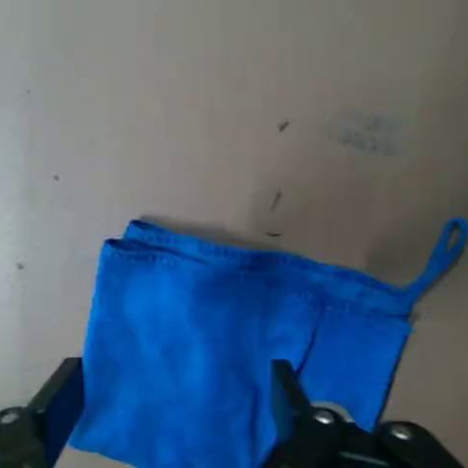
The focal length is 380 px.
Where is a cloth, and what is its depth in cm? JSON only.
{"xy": [193, 316], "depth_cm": 19.9}
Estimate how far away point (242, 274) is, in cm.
19.5
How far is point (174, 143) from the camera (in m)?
0.194
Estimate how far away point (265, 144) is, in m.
0.191
